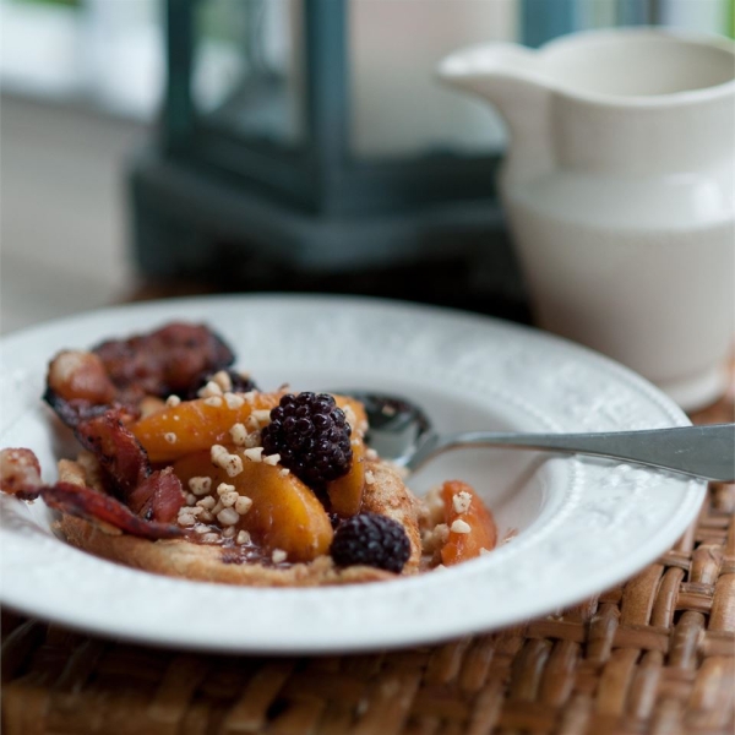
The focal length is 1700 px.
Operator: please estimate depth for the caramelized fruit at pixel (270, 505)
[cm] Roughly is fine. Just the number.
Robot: 43
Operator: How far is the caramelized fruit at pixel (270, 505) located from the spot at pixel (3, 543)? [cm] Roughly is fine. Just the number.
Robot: 7
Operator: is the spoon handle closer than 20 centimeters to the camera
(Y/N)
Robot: N.
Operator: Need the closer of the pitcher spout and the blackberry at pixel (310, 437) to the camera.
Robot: blackberry
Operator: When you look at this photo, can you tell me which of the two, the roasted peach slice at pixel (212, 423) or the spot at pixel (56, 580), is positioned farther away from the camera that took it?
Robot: roasted peach slice at pixel (212, 423)
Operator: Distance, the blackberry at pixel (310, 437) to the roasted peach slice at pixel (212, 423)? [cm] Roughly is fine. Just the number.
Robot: 4
